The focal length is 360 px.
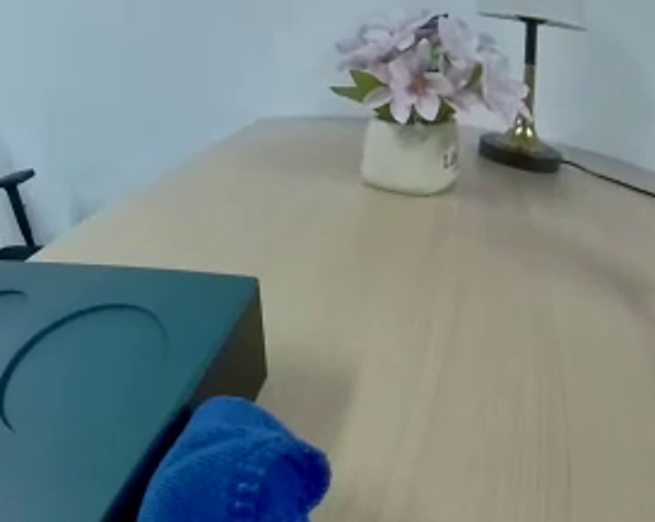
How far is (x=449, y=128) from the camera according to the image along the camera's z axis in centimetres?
43.9

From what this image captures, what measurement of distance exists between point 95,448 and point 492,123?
88.3cm

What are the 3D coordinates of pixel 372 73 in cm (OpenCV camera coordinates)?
(5.2, -19.1, 38.9)

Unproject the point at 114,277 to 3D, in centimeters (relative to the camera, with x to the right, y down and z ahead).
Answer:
(-11.2, 0.4, 17.3)

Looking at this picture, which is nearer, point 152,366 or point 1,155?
point 152,366

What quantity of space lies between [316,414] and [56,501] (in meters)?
0.136

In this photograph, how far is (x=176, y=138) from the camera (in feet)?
3.350

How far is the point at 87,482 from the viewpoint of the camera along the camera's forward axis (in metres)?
0.076

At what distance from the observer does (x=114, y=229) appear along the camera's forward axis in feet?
1.300

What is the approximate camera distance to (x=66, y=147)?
44.49 inches

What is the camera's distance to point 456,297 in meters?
0.281

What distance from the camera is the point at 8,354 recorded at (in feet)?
0.392

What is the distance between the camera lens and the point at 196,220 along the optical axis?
15.87 inches

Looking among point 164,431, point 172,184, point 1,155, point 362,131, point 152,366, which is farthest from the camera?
point 1,155

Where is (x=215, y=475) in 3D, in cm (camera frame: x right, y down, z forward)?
(-2.6, 5.5, 7.8)

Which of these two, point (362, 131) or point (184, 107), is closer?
point (362, 131)

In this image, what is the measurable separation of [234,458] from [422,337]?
0.586ft

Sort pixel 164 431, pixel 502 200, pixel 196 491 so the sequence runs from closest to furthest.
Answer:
pixel 196 491 < pixel 164 431 < pixel 502 200

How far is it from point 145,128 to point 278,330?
3.414 ft

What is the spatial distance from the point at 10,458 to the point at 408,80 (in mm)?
426

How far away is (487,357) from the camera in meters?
0.228

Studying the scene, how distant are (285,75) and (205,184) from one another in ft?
1.619
